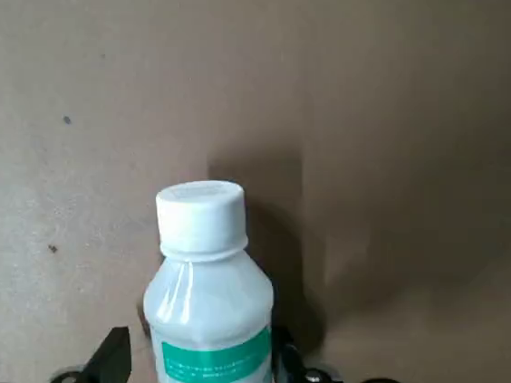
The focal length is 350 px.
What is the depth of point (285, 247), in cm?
13.9
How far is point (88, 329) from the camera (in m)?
0.16
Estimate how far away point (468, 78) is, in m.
0.11
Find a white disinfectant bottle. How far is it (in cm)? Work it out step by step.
Pixel: (209, 295)
Endpoints: (144, 306), (272, 306)
Size in pixels = 272 - 144 = 128 px
Actual size ≈ 4.3 cm
Depth = focal length × actual size / size in pixels = 350 × 4.3 / 128 = 11.8 cm
